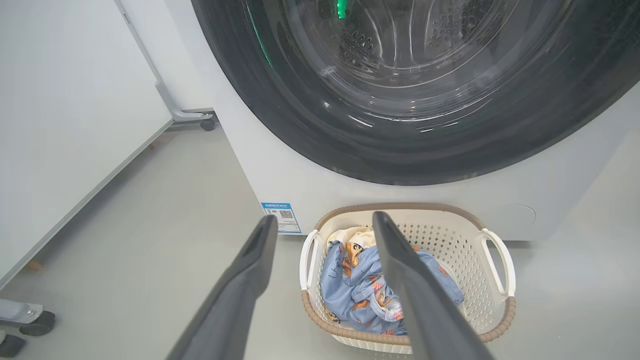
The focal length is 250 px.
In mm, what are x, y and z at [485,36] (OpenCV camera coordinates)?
(205, -195, 301)

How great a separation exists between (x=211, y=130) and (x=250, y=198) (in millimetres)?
558

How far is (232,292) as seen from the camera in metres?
0.074

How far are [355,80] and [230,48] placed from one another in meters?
0.171

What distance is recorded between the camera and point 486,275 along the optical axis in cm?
37.2

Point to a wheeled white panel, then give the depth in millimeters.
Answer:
(60, 125), 687 millimeters

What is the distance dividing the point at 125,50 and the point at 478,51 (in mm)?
1142

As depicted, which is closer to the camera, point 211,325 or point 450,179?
point 211,325

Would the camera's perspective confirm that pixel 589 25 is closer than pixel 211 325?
No

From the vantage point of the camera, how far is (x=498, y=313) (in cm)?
32.2

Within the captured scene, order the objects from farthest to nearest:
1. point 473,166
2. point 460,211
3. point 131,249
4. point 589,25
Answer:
point 131,249 > point 460,211 > point 473,166 > point 589,25

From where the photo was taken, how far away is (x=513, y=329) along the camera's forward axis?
0.409 m

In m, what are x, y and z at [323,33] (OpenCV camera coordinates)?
(0.002, -0.207, 0.321)

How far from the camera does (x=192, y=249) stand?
0.641 meters

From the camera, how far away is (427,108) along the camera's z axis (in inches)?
13.70

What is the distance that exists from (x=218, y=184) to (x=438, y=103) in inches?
27.95

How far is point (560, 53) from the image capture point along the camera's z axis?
249 mm

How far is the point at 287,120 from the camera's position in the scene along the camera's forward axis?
0.348 meters
